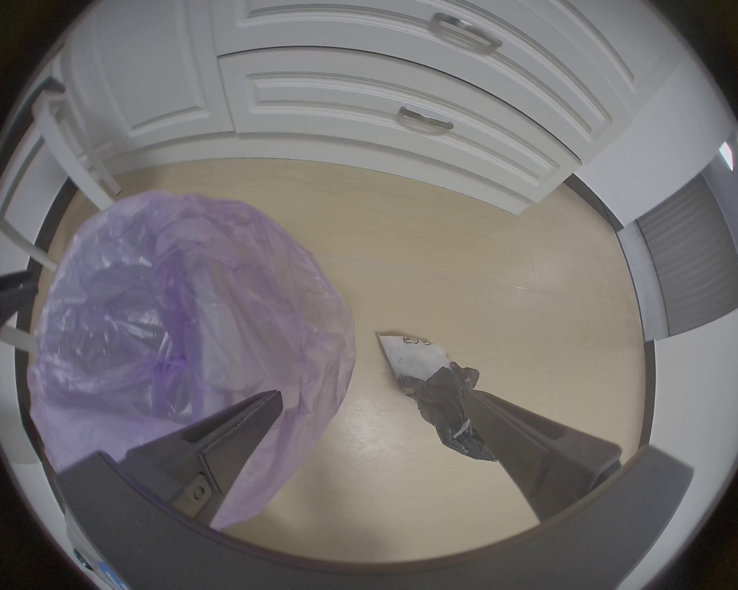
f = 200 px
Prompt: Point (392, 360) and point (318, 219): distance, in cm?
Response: 29.7 centimetres

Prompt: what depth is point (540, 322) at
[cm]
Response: 41.8 centimetres

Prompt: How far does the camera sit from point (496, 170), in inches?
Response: 14.9 inches

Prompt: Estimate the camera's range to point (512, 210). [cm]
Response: 50.1 centimetres

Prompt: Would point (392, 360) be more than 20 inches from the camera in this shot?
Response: no

